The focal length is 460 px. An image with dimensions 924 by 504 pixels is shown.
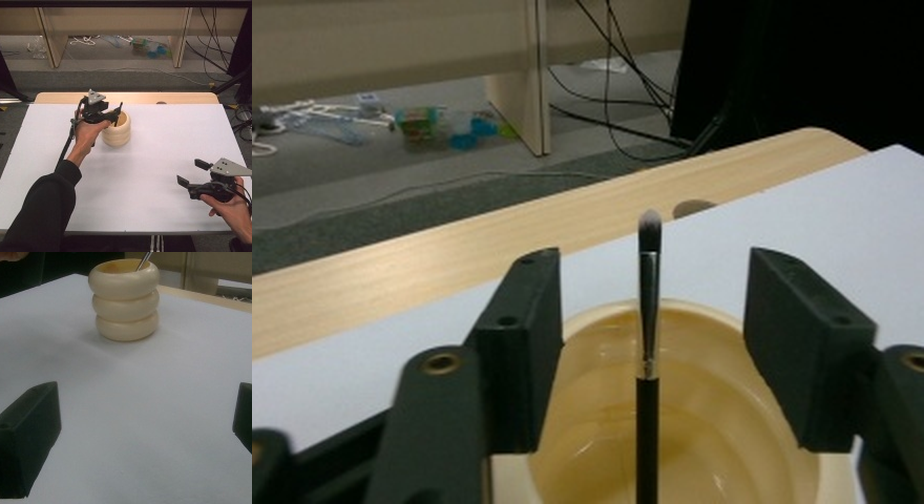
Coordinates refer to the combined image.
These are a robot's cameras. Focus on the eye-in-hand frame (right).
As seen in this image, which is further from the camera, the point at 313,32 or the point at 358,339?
the point at 313,32

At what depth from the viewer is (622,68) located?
2.338 metres

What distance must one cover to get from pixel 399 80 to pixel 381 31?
13.9 centimetres

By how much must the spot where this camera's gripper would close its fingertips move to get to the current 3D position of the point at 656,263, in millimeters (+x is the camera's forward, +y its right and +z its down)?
(23, 3, -4)

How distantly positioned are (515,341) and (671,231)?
0.277 m

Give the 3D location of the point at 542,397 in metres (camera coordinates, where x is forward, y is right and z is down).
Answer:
(0.083, -0.008, 0.026)

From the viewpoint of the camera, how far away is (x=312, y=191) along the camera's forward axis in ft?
4.978

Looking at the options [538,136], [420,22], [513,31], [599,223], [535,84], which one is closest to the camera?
[599,223]

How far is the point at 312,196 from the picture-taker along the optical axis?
149.9 centimetres

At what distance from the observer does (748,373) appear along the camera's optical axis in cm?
15.2

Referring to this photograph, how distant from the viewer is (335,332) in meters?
0.293

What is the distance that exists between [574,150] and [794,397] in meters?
1.723

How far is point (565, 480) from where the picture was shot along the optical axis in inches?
7.62

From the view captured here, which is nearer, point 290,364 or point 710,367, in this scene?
point 710,367

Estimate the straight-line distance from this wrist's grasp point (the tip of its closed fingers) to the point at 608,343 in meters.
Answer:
0.059

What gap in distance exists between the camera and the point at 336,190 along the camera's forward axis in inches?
60.13

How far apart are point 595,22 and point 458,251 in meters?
1.281

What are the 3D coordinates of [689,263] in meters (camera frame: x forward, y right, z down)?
(0.314, 0.071, 0.008)

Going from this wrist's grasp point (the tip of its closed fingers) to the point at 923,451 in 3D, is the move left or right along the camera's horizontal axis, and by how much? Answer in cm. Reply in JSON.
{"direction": "right", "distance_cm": 2.0}

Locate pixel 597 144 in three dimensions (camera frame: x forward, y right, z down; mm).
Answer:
(1781, 40, -421)

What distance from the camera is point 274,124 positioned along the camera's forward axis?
72.12 inches

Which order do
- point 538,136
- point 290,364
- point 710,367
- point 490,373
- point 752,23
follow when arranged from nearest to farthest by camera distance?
point 490,373 < point 710,367 < point 290,364 < point 752,23 < point 538,136

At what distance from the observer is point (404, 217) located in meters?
1.434

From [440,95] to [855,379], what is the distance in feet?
7.318

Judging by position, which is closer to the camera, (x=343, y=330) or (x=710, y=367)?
(x=710, y=367)

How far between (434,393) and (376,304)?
27.5cm

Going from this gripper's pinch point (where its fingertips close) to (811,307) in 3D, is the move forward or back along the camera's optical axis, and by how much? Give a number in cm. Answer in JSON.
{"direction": "back", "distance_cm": 3.9}
